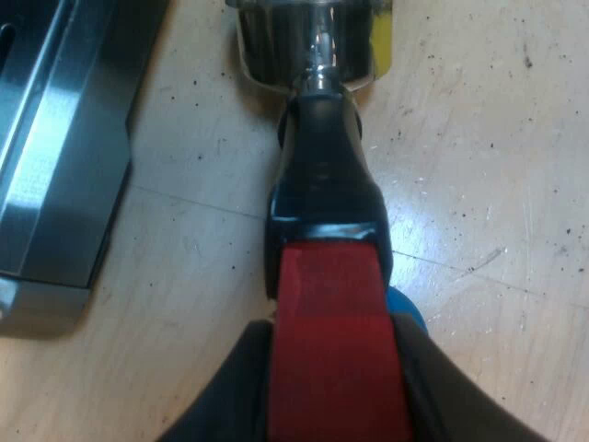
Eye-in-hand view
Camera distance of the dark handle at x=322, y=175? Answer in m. 0.133m
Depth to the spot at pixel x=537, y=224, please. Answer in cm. 23.2cm
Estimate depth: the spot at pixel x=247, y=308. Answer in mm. 229mm
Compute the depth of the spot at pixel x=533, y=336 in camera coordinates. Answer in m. 0.227m
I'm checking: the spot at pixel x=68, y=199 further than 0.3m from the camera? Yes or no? no
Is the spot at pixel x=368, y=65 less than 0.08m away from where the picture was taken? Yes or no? no
